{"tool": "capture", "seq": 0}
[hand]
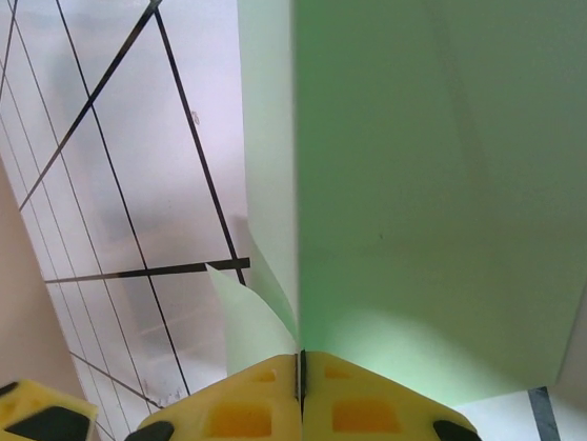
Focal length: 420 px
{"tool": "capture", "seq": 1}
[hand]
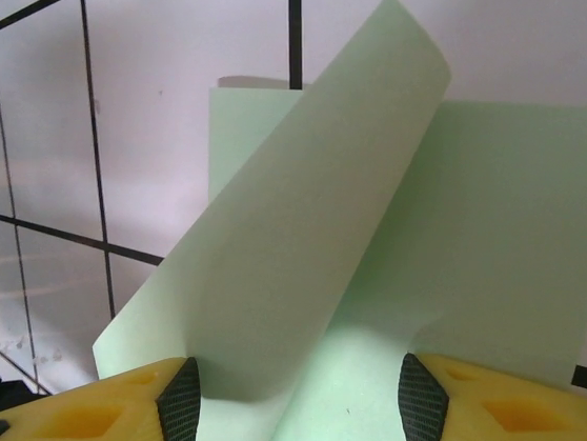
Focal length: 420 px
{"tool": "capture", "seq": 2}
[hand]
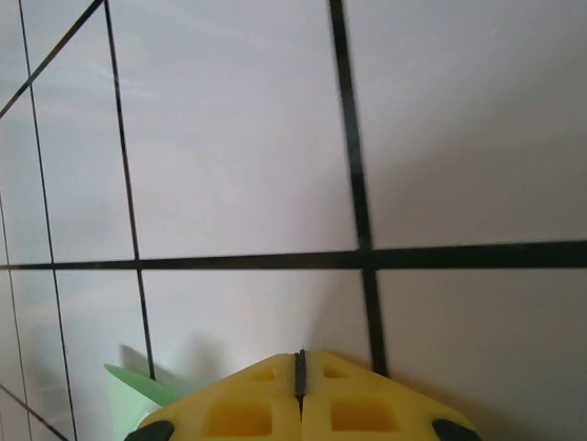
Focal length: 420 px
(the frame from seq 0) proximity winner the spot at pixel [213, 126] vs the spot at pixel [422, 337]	The spot at pixel [422, 337]
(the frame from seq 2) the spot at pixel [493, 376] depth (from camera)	68 mm
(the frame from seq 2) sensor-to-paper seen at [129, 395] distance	150 mm
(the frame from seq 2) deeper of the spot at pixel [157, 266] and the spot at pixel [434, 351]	The spot at pixel [157, 266]
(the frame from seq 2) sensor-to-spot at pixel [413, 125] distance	74 mm
